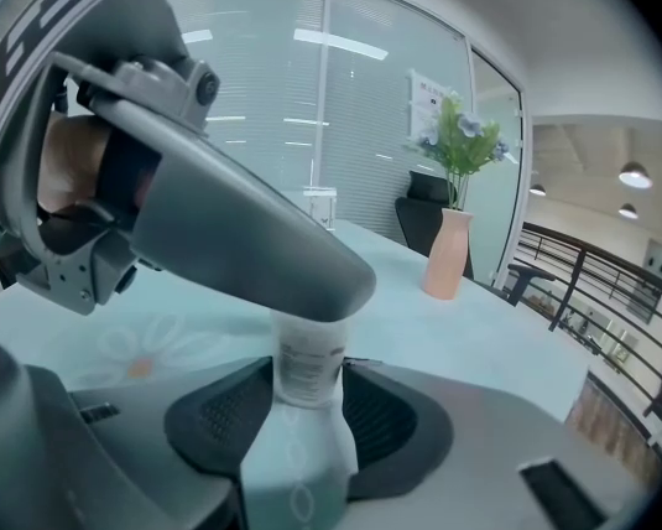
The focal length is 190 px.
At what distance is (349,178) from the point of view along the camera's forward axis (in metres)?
0.95

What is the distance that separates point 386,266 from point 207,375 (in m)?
0.36

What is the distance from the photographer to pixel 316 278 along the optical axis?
0.207 ft

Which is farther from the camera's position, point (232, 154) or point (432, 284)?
point (232, 154)

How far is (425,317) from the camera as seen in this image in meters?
0.22

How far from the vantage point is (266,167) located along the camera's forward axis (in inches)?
31.83

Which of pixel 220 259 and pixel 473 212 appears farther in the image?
pixel 473 212

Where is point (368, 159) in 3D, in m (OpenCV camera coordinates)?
(0.211, -0.571, 0.936)

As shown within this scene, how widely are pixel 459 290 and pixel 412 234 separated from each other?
63.5 centimetres

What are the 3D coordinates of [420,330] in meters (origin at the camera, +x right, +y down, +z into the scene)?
(0.102, 0.072, 0.198)

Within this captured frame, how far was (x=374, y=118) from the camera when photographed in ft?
2.83

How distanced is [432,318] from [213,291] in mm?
287

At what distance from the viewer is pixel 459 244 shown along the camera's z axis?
0.24 metres

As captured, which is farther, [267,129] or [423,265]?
[267,129]

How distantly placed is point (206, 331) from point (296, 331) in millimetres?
136

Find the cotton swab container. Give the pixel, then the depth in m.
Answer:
(309, 368), 0.083 m

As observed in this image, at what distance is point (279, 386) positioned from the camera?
103 mm

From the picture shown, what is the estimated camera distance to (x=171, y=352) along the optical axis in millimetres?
118
